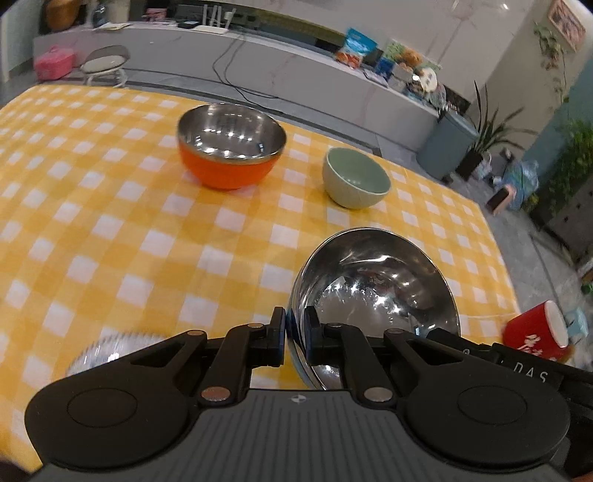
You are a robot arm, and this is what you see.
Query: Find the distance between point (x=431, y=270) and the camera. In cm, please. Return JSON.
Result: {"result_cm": 19}
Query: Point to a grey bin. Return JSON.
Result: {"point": [444, 144]}
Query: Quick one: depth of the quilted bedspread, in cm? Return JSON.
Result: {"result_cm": null}
